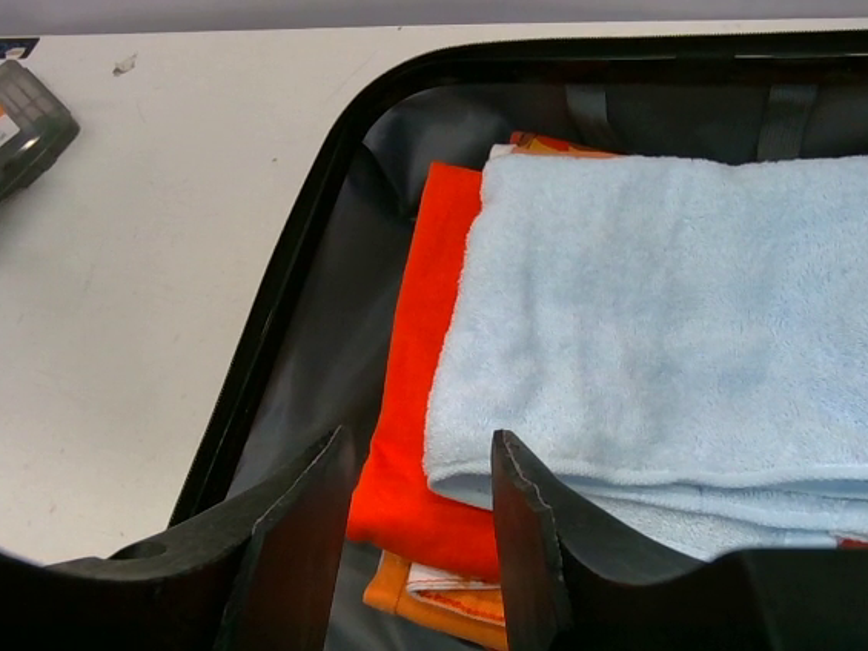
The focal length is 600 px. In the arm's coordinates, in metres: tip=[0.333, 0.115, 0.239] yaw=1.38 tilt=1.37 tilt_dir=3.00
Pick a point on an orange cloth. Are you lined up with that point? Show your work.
Orange cloth: at (470, 614)
Where the gripper would land if lowered vertically: (525, 582)
Gap right in the picture ~ -0.014 m
Gap up in the picture ~ -0.026 m
Picture right, in the arm's axes = (cos(yaw), sin(yaw)) = (cos(1.38), sin(1.38)) = (0.190, 0.982)
Picture up, in the arm's axes = (-sin(yaw), cos(yaw)) = (-0.982, 0.190)
Move = gap right * picture right + gap up * picture up = -0.014 * (0.190, 0.982) + (-0.026) * (-0.982, 0.190) = (0.023, -0.019) m
Target = tip + move = (0.333, 0.115) + (0.023, -0.019) = (0.356, 0.096) m
Distance to move = sqrt(0.023**2 + (-0.019)**2) = 0.030 m
Lined up (within 0.02 m)? 0.030 >= 0.02, so no
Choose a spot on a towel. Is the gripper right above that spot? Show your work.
Towel: at (627, 346)
Where the gripper would land if lowered vertically: (525, 582)
Gap right in the picture ~ 0.062 m
Gap up in the picture ~ 0.070 m
Picture right, in the arm's axes = (cos(yaw), sin(yaw)) = (cos(1.38), sin(1.38)) = (0.190, 0.982)
Picture up, in the arm's axes = (-sin(yaw), cos(yaw)) = (-0.982, 0.190)
Move = gap right * picture right + gap up * picture up = 0.062 * (0.190, 0.982) + 0.070 * (-0.982, 0.190) = (-0.057, 0.074) m
Target = tip + move = (0.333, 0.115) + (-0.057, 0.074) = (0.276, 0.189) m
Distance to move = sqrt((-0.057)**2 + 0.074**2) = 0.093 m
Lined up (within 0.02 m)? 0.093 >= 0.02, so no
